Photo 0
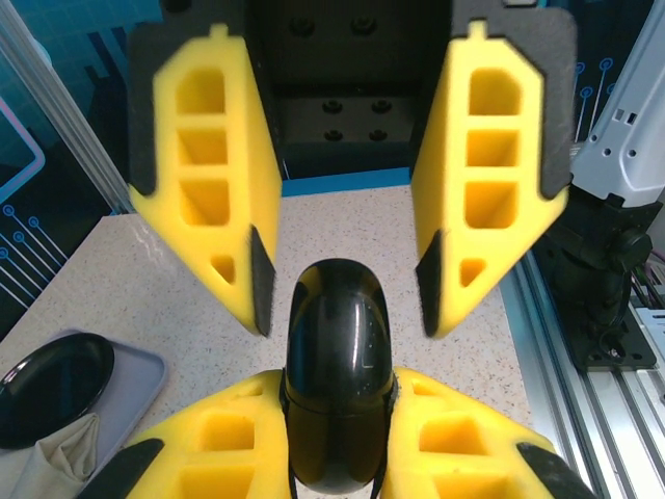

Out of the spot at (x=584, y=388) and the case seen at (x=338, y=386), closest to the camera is the case seen at (x=338, y=386).
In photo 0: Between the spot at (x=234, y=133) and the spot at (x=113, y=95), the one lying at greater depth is the spot at (x=113, y=95).
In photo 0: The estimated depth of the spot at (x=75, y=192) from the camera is 741 mm.
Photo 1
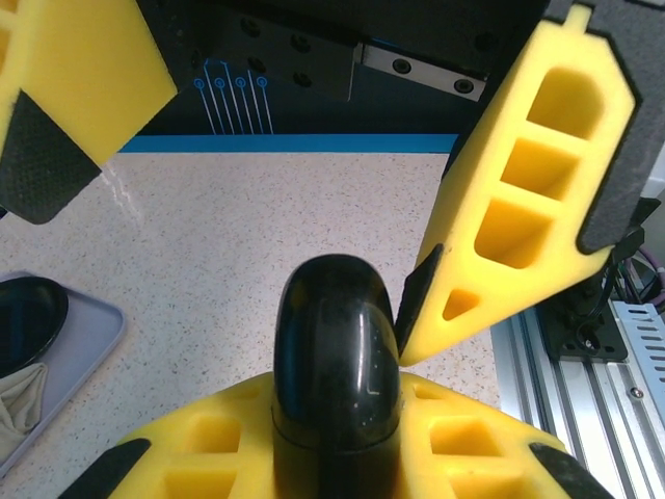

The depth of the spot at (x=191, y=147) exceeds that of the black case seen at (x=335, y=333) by 663 mm.
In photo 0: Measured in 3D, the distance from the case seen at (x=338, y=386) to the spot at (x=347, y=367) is 3 mm.
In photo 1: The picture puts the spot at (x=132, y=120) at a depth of 108 mm.
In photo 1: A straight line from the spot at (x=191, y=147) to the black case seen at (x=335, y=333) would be 735 mm long.
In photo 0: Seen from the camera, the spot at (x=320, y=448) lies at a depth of 70 mm.
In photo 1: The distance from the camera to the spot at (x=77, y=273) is 521 mm.
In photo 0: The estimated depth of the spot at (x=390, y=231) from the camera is 598 mm.
